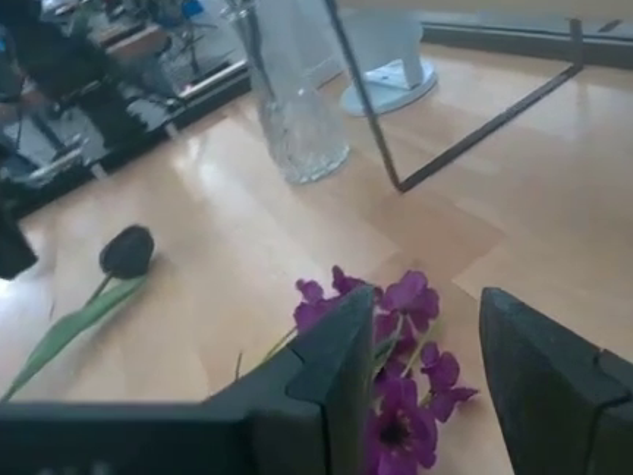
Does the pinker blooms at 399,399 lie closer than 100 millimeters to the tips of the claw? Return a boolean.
true

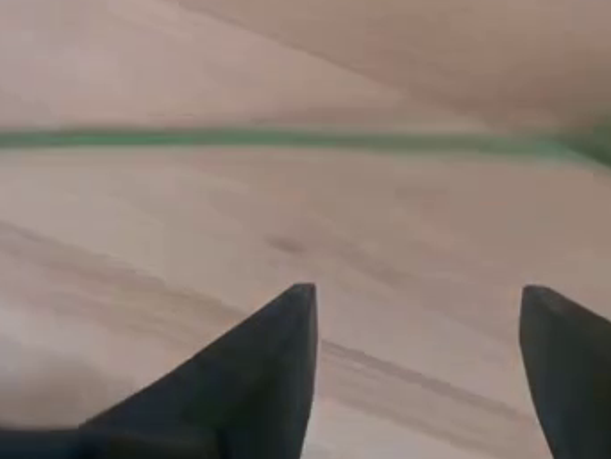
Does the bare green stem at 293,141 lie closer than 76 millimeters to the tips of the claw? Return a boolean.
false

